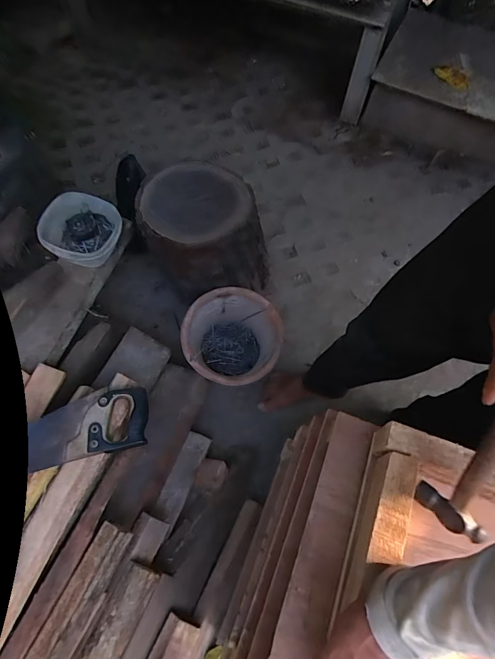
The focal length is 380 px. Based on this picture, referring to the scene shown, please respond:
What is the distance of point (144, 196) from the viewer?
2.875 feet

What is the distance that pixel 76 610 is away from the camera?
2.087ft

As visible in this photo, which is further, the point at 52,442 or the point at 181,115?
the point at 181,115

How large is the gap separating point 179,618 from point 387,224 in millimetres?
1275

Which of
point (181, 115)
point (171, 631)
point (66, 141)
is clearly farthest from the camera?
point (181, 115)

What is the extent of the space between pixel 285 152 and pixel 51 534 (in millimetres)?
1412

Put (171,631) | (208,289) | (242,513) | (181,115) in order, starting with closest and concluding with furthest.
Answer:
(171,631) → (242,513) → (208,289) → (181,115)

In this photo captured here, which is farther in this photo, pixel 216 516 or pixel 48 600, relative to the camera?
pixel 216 516

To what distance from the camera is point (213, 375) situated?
92.6 centimetres

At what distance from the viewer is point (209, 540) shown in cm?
85.9

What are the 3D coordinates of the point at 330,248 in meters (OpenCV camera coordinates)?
(0.285, -0.279, 1.306)

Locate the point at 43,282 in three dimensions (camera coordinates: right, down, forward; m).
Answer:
(-0.442, -0.103, 0.824)

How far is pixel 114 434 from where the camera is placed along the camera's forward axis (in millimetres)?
760

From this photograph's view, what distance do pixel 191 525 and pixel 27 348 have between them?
1.734 feet

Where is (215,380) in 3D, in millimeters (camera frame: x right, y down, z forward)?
(-77, 124, 923)

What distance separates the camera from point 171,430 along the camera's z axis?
88.9cm

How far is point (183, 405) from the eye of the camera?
0.91m

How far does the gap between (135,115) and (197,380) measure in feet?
3.90

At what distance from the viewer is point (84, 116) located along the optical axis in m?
1.48

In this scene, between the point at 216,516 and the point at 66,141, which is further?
the point at 66,141

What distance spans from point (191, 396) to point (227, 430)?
0.15m

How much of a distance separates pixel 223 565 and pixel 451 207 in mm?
1373
